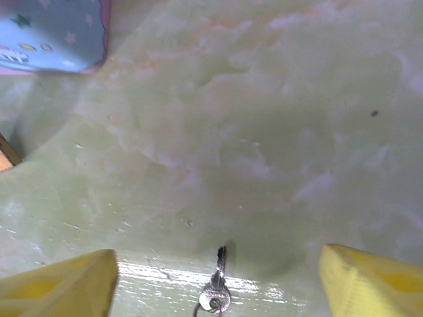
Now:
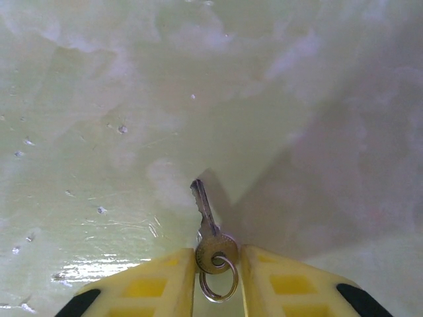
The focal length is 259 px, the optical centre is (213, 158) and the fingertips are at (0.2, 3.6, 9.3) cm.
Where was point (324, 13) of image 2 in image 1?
[337, 160]
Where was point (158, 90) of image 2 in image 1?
[217, 199]
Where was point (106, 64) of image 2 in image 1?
[182, 177]
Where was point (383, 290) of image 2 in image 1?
out of view
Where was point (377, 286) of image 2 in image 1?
out of view
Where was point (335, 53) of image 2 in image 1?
[343, 188]
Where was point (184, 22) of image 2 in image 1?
[238, 154]
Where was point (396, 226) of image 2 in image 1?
out of view
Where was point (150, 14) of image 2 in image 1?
[216, 146]
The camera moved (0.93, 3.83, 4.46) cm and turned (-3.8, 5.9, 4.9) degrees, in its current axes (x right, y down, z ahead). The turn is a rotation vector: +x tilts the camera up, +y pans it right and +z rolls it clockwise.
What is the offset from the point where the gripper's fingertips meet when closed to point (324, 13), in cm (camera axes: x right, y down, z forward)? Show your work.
Match in image 1: (337, 160)
Lens distortion: small
With the camera's turn undone = (337, 160) rotated by (3.8, -5.9, -4.9) degrees = (305, 134)
Shift in y = 134 - 13 = 121 px
Pixels from centre = 134 - 158 = -24 px
Depth = (focal length × move down - pixels from centre × move ahead) / shift = (259 × 3.83 - (-24) × 4.46) / 121 = (991.97 - (-107.04)) / 121 = 1099.01 / 121 = 9.1 cm
Right of the camera ≈ 4.0 cm
Down from the camera ≈ -5.2 cm
Offset = (right, down, depth) - fingertips = (4.0, -5.2, 9.1) - (0.2, 3.6, 9.3) = (3.8, -8.8, -0.2) cm
Between the fingers? no
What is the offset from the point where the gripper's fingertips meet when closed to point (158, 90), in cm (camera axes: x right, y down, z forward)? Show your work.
Match in image 1: (217, 199)
Lens distortion: small
With the camera's turn undone = (217, 199) rotated by (3.8, -5.9, -4.9) degrees = (193, 182)
Shift in y = 182 - 90 = 92 px
Pixels from centre = 182 - 158 = 24 px
Depth = (focal length × move down - pixels from centre × move ahead) / shift = (259 × 3.83 - 24 × 4.46) / 92 = (991.97 - 107.04) / 92 = 884.93 / 92 = 9.6 cm
Right of the camera = (x - centre x) × depth / focal length = (158 - 213) × 9.6 / 259 = -2.0 cm
Down from the camera = (y - centre y) × depth / focal length = (90 - 158) × 9.6 / 259 = -2.5 cm
Offset = (right, down, depth) - fingertips = (-2.0, -2.5, 9.6) - (0.2, 3.6, 9.3) = (-2.2, -6.1, 0.3) cm
Between the fingers? no
